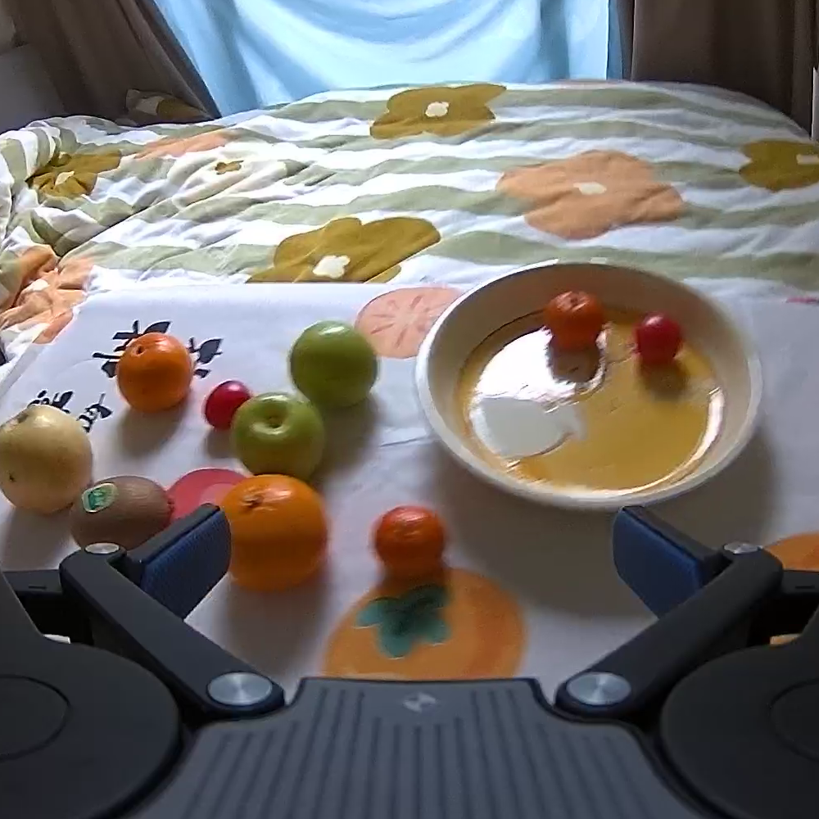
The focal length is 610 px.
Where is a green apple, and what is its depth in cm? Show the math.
Pixel: (333, 361)
Endpoints: (298, 338), (368, 391)
Apparent size = √((368 − 298)² + (391 − 338)²) = 88 px
True size ≈ 5.4 cm
Depth = focal length × true size ÷ apparent size = 610 × 5.4 ÷ 88 = 37.4 cm
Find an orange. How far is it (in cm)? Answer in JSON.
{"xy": [274, 513], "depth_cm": 27.9}
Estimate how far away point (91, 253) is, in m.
1.057
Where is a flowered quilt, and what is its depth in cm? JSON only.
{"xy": [438, 183], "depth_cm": 97.4}
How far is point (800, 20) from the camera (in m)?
1.042
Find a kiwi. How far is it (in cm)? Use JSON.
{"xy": [124, 509], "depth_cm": 30.7}
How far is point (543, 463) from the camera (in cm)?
32.4
